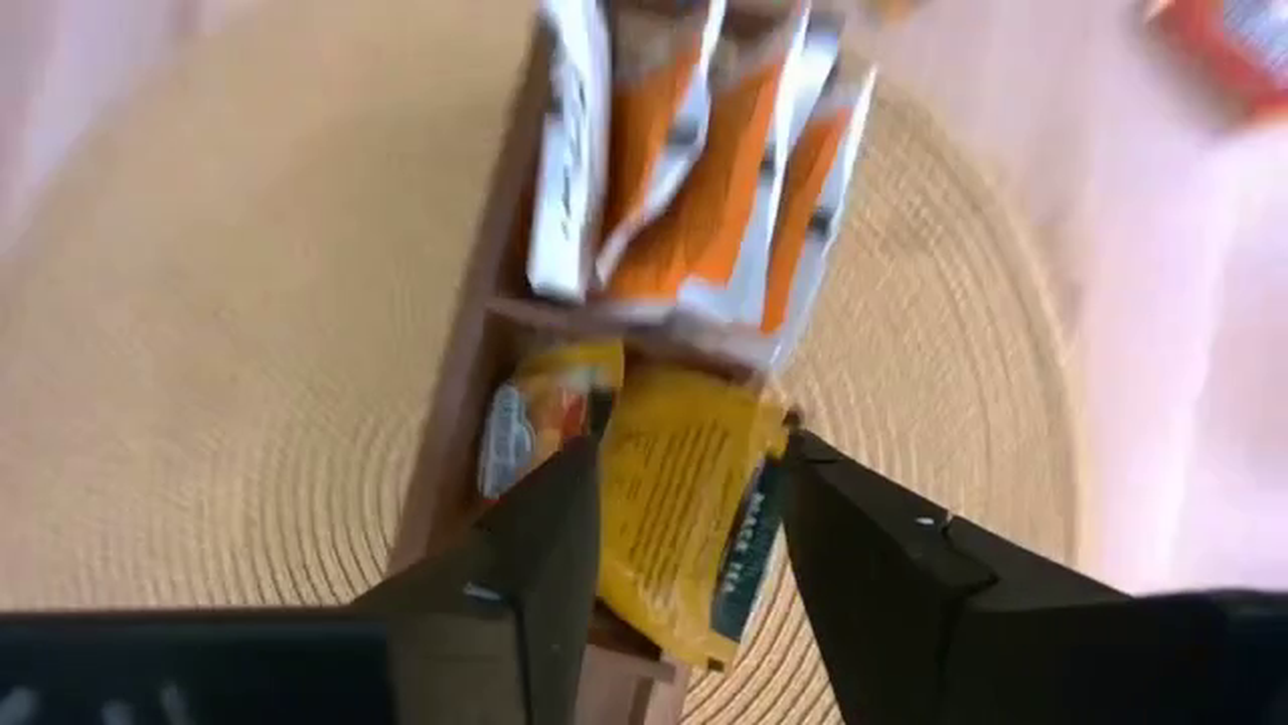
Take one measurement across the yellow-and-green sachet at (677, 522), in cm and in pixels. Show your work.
Physical size: about 6.1 cm
Edge pixels: (641, 631), (725, 381)
Size in pixels = sqrt((725 - 641)^2 + (631 - 381)^2) = 264 px
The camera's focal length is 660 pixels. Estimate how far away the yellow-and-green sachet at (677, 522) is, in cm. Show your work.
Distance = focal length * physical size / size in pixels = 660 * 6.1 / 264 = 15.2 cm
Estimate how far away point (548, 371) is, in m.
0.17
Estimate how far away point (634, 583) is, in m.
0.15
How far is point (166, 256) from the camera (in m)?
0.21
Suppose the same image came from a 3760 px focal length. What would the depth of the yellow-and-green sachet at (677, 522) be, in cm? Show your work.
Distance = focal length * physical size / size in pixels = 3760 * 6.1 / 264 = 86.9 cm
